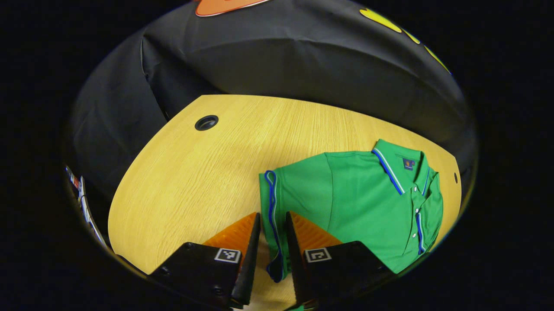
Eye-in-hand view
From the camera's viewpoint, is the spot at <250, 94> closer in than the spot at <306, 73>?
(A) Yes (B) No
B
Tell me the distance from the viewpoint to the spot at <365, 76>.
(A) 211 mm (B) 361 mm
A
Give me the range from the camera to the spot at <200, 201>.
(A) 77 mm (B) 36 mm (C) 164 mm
C
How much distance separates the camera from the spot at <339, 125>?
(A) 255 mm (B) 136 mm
A
